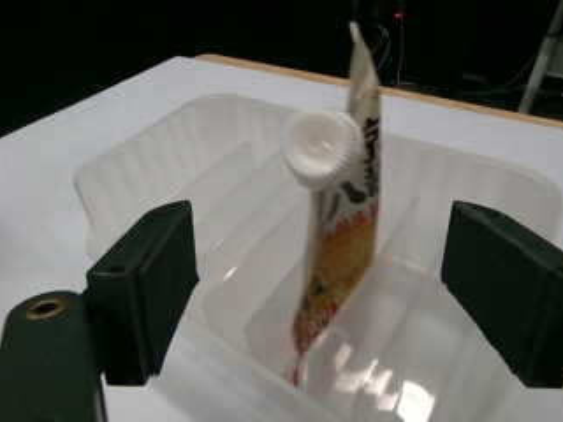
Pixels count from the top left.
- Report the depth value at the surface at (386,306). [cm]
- Approximately 23.7 centimeters
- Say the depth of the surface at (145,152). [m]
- Approximately 0.255 meters
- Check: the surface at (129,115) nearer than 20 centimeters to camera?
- Nope
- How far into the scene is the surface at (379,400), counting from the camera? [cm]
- Approximately 19.7 centimeters
